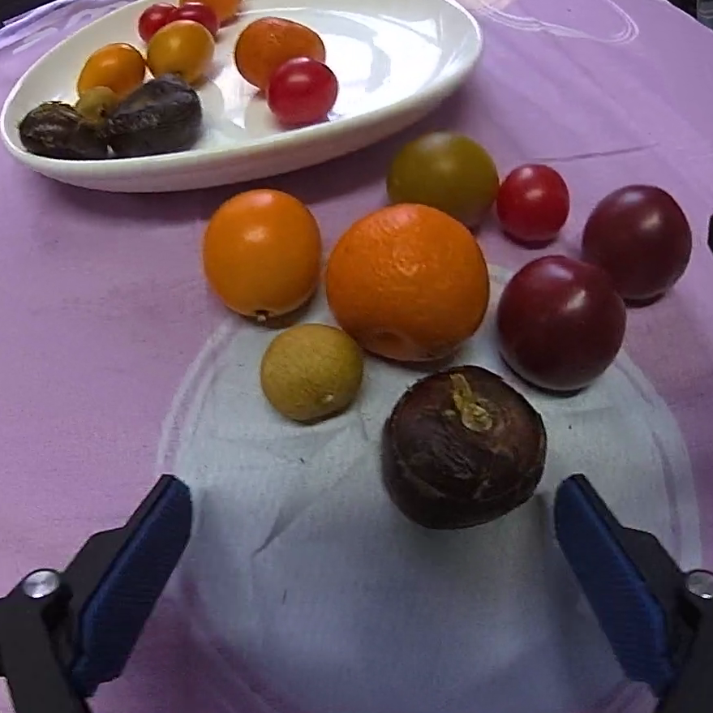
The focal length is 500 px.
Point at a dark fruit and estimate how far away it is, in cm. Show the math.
Location: (461, 435)
Edge pixels: (383, 474), (542, 421)
Size in the image = √((542 - 383)² + (474 - 421)²) = 168 px
Actual size ≈ 4.2 cm
Distance = focal length × actual size / size in the image = 500 × 4.2 / 168 = 12.5 cm
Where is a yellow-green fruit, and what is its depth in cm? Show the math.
Location: (312, 366)
Edge pixels: (260, 373), (362, 373)
Size in the image = 362 - 260 = 102 px
Actual size ≈ 2.6 cm
Distance = focal length × actual size / size in the image = 500 × 2.6 / 102 = 12.7 cm
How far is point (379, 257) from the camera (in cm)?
12.3
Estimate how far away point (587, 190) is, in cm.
19.9
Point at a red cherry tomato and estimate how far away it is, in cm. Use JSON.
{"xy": [303, 88], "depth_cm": 18.4}
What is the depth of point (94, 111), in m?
0.18
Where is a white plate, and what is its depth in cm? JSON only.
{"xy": [402, 44], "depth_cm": 24.9}
